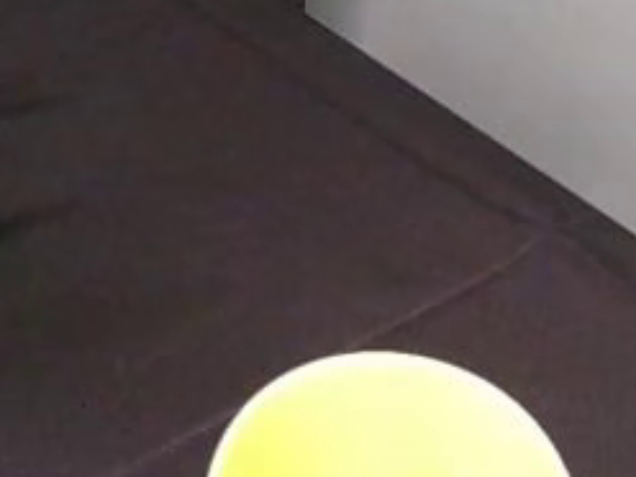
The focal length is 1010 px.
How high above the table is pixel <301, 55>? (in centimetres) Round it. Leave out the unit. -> 0
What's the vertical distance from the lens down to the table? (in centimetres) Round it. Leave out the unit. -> 29
